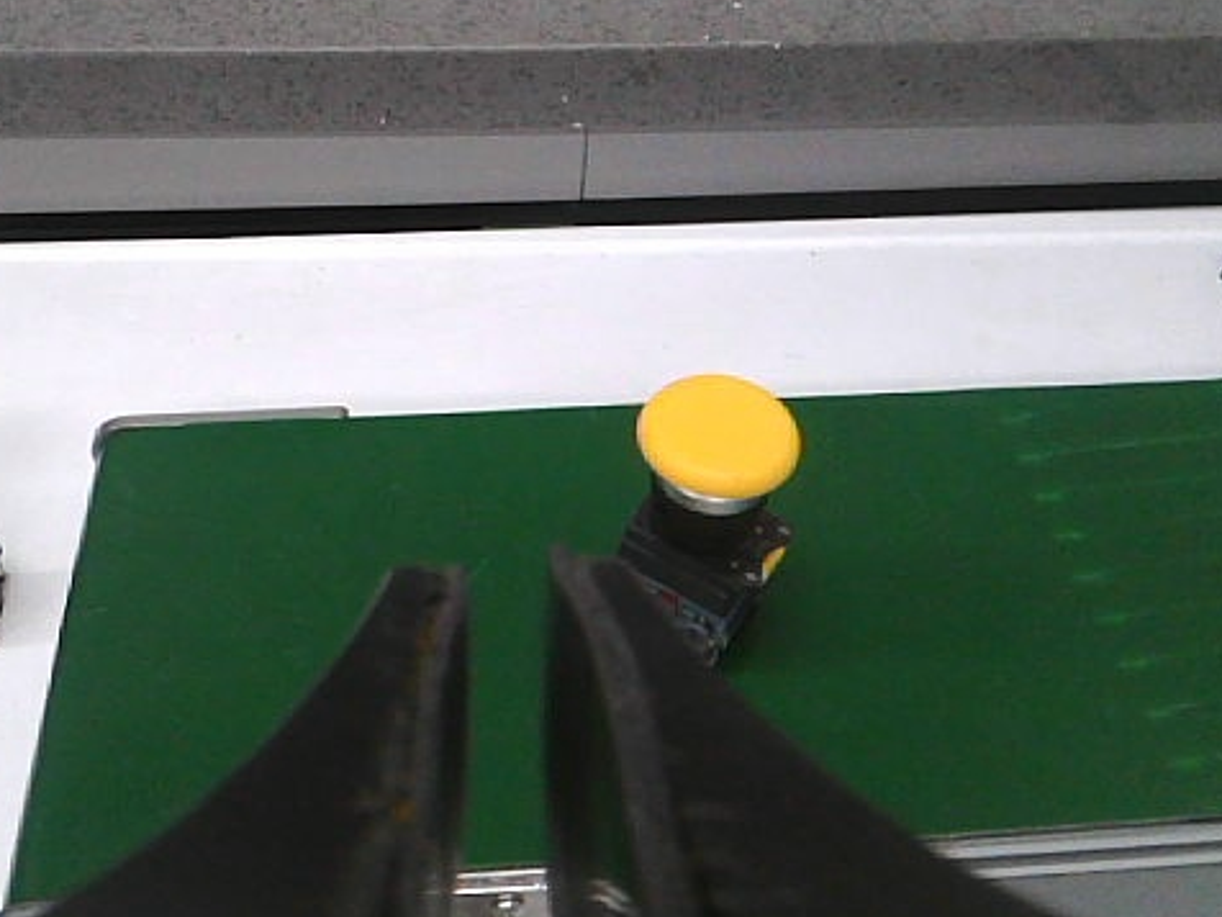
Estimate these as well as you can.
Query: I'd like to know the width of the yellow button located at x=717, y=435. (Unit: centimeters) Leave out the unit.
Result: 4.0
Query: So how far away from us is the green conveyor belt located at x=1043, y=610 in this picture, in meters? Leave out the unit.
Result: 0.353
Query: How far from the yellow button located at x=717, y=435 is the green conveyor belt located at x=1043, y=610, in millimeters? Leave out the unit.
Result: 116
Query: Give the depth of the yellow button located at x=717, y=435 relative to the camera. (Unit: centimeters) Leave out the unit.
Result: 31.5
